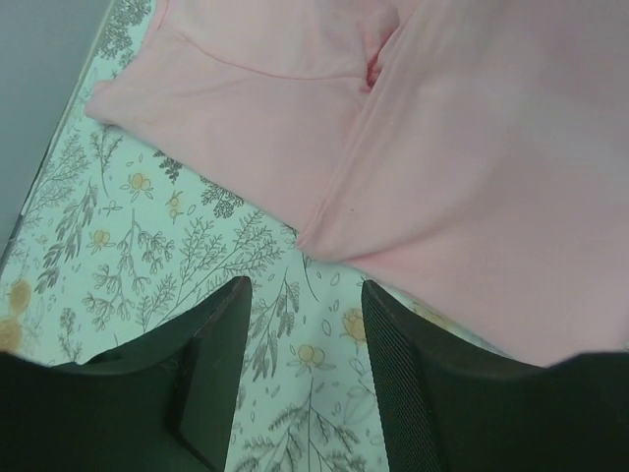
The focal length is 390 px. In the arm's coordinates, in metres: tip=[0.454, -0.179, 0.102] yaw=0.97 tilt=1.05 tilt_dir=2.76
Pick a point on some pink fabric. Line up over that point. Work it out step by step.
Pink fabric: at (468, 182)
Going straight down, the gripper lands at: (357, 288)
Gap right in the picture: about 0.065 m
Gap up in the picture: about 0.060 m
Picture right, in the arm's axes = (cos(yaw), sin(yaw)) = (cos(0.97), sin(0.97)) = (0.565, 0.825)
Picture up, in the arm's axes = (-sin(yaw), cos(yaw)) = (-0.825, 0.565)
Move = gap right * picture right + gap up * picture up = 0.065 * (0.565, 0.825) + 0.060 * (-0.825, 0.565) = (-0.013, 0.088) m
New position = tip + move = (0.454, -0.179) + (-0.013, 0.088) = (0.441, -0.091) m
Length of the move = sqrt((-0.013)^2 + 0.088^2) = 0.089 m
Lined up before moving (within 0.02 m)? 0.089 >= 0.02, so no
